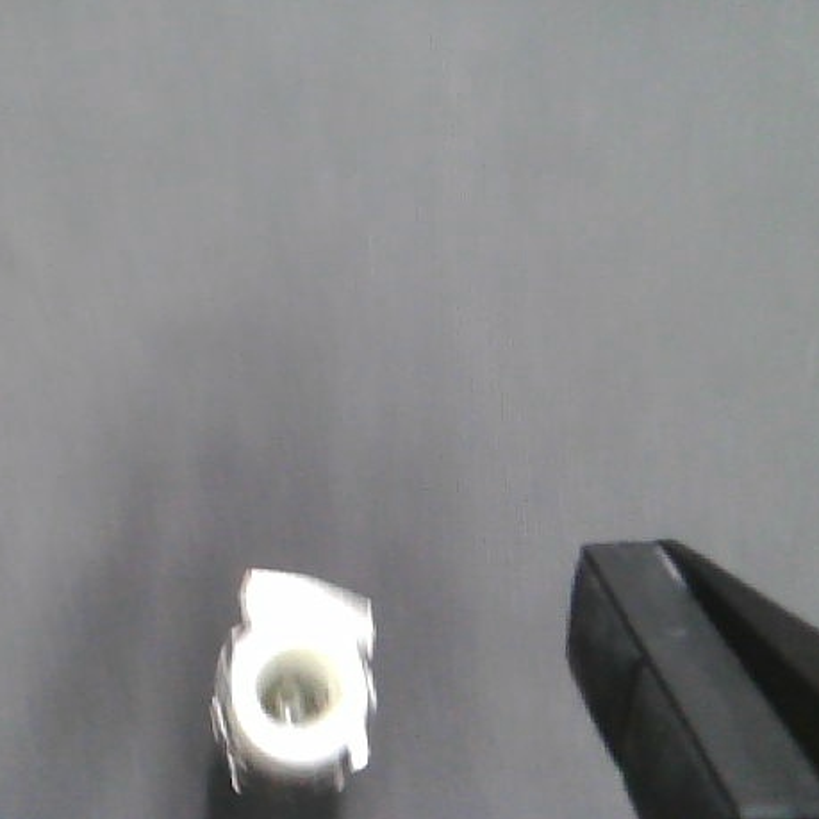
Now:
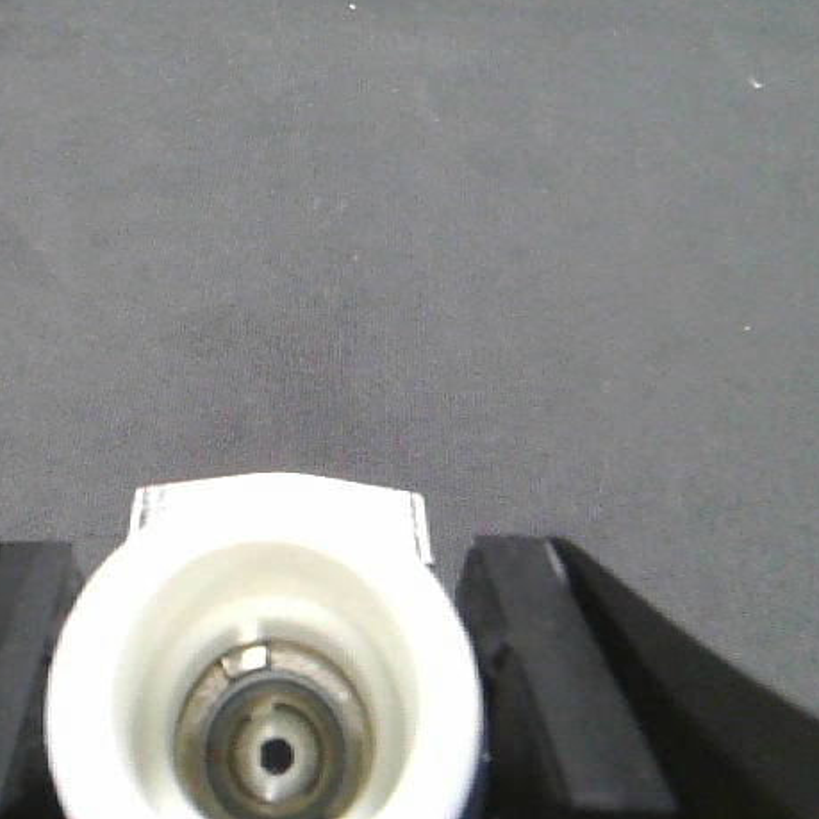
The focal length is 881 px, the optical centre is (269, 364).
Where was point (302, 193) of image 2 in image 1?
[309, 183]
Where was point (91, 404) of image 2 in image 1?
[55, 422]
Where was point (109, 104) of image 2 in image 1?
[98, 77]
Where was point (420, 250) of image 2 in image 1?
[440, 252]
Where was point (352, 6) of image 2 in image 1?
out of view
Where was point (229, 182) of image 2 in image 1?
[227, 169]
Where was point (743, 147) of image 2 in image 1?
[813, 140]
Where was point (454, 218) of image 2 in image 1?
[480, 215]
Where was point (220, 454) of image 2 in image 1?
[199, 486]
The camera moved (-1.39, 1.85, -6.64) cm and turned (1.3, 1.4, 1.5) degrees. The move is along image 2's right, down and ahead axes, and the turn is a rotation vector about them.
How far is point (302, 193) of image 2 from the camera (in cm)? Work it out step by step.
Same point in image 1: (309, 183)
Lens distortion: small
Corrected for the turn = (309, 183) rotated by (-1.3, -1.4, -1.5) degrees = (283, 203)
Disparity in x = 283 - 302 = -19 px
Pixels from centre = 283 - 269 = 14 px
Depth = (focal length · move right - pixels from centre · move ahead) / disparity = (881 · (-1.39) - 14 · (-6.64)) / (-19) = (-1224.59 - (-92.96)) / (-19) = -1131.63 / (-19) = 59.6 cm
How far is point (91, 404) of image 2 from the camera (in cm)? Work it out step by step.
Same point in image 1: (55, 422)
Lens distortion: small
Corrected for the turn = (55, 422) rotated by (-1.3, -1.4, -1.5) degrees = (34, 448)
Disparity in x = 34 - 91 = -57 px
Pixels from centre = 34 - 269 = -235 px
Depth = (focal length · move right - pixels from centre · move ahead) / disparity = (881 · (-1.39) - (-235) · (-6.64)) / (-57) = (-1224.59 - 1560.4) / (-57) = -2784.99 / (-57) = 48.9 cm
